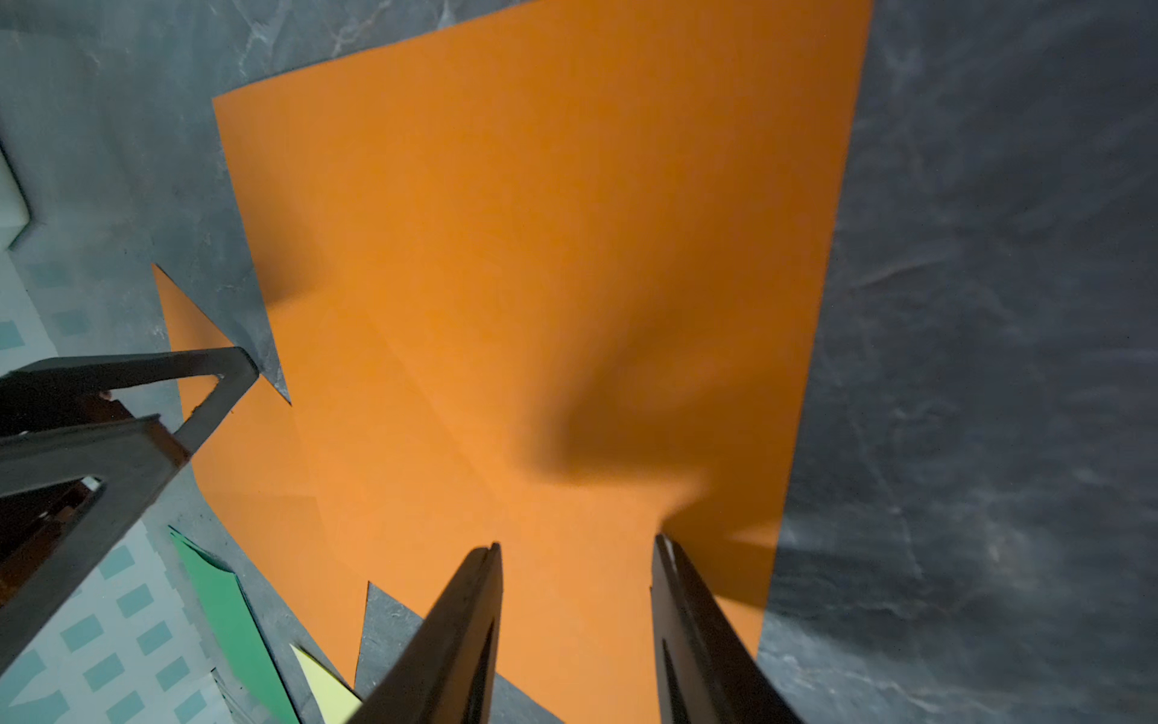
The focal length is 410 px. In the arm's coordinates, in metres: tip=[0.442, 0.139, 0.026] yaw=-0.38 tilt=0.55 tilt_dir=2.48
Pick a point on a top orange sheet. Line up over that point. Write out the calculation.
Top orange sheet: at (537, 197)
Going straight down, the gripper lands at: (600, 539)
Offset right in the picture ≈ -0.017 m
Offset up in the picture ≈ 0.079 m
Picture right, in the arm's axes = (cos(yaw), sin(yaw)) = (cos(-0.38), sin(-0.38)) = (0.929, -0.371)
Picture up, in the arm's axes = (-sin(yaw), cos(yaw)) = (0.371, 0.929)
Move = offset right × picture right + offset up × picture up = -0.017 × (0.929, -0.371) + 0.079 × (0.371, 0.929) = (0.014, 0.080) m
New position = tip + move = (0.442, 0.139) + (0.014, 0.080) = (0.456, 0.219) m
Length of the move = √(0.014² + 0.080²) = 0.081 m
Lined up before moving (within 0.02 m)? 0.081 ≥ 0.02, so no
